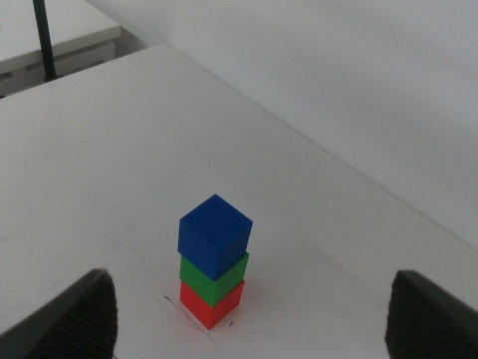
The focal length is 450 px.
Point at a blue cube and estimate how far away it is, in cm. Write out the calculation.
Pixel: (214, 233)
Endpoints: (191, 261), (236, 209)
Size in the image = √((236 - 191)² + (261 - 209)²) = 69 px
True size ≈ 6.7 cm
Distance = focal length · true size / size in the image = 450 · 6.7 / 69 = 43.7 cm
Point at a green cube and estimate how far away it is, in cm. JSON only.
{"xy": [212, 289], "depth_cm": 44.3}
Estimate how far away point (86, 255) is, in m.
0.552
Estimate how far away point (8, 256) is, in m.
0.537
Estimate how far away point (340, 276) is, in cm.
57.8
